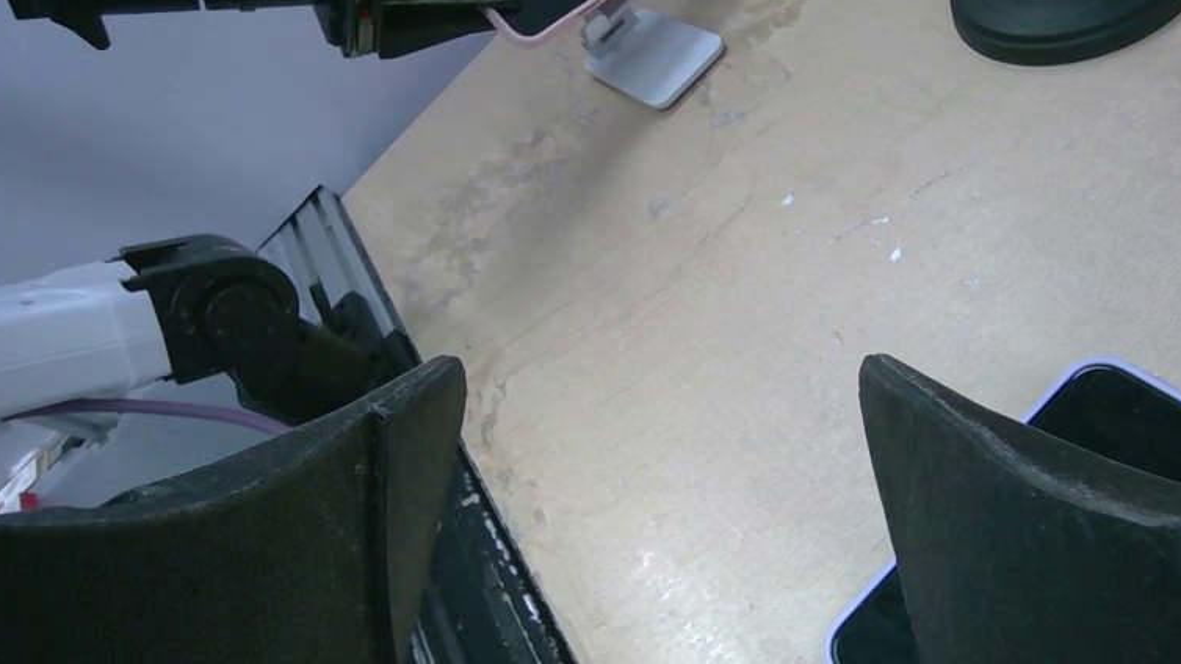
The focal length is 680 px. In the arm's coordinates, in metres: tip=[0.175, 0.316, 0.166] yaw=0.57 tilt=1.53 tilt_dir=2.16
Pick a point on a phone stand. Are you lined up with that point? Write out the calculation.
Phone stand: pixel (649, 52)
Spot straight below the gripper: (869, 545)
Error right in the image ≈ -0.089 m
Error up in the image ≈ 0.347 m
Image right, in the arm's axes = (cos(yaw), sin(yaw)) = (cos(0.57), sin(0.57)) = (0.842, 0.540)
Image up, in the arm's axes = (-sin(yaw), cos(yaw)) = (-0.540, 0.842)
Move = error right × image right + error up × image up = -0.089 × (0.842, 0.540) + 0.347 × (-0.540, 0.842) = (-0.262, 0.244) m
Goal = tip + move = (0.175, 0.316) + (-0.262, 0.244) = (-0.087, 0.560) m
Distance to move = √((-0.262)² + 0.244²) = 0.358 m
Lined up (within 0.02 m)? 0.358 ≥ 0.02, so no
